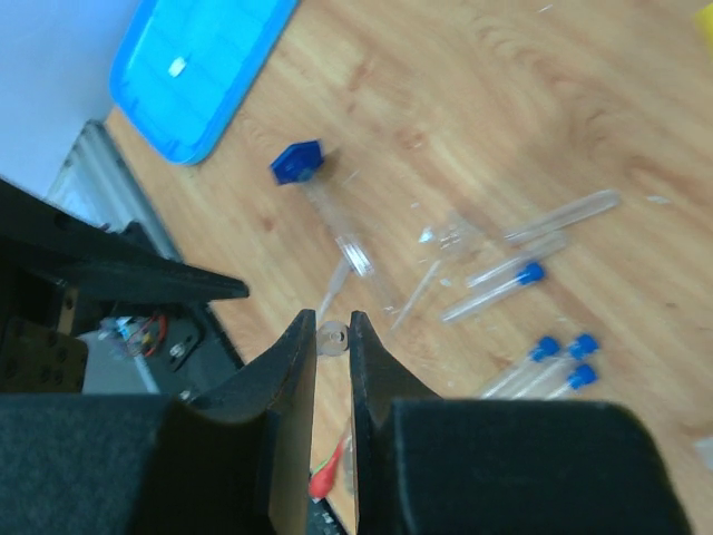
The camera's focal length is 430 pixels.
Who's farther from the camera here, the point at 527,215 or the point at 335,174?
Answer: the point at 335,174
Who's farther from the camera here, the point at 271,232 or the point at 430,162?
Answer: the point at 271,232
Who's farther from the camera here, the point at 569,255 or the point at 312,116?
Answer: the point at 312,116
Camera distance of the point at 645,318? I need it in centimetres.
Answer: 28 cm
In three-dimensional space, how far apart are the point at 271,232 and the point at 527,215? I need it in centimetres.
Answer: 25 cm
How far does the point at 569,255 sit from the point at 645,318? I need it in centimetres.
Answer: 6 cm
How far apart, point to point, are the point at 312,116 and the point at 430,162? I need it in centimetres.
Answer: 14 cm
